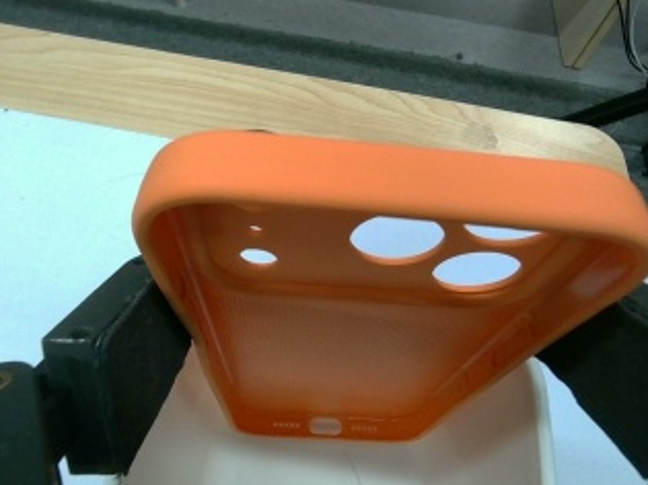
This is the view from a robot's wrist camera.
[request] Depth-wise, which is further back, point (542, 95) or point (5, 107)?
[reply] Point (542, 95) is more distant.
[request] Hey, which is nearer the camera, point (163, 40) or point (628, 440)?
[reply] Closer: point (628, 440)
[request] Tell me how far into the scene point (494, 344) sits, measured from the camera. (in cm) A rough figure will do.
[reply] Roughly 10 centimetres from the viewpoint.
[request] What's the distance from my viewpoint to point (313, 321)? (in cm) A rough figure will do.
[reply] It's roughly 9 centimetres from the lens.
[request] what is distance of point (581, 282) to the camera
(in cm) A rough figure will do.
[reply] About 7 centimetres from the camera.
[request] Judging from the image, how far is point (542, 95) from point (163, 40)? (in cm) A rough figure will do.
[reply] The distance is about 108 centimetres.
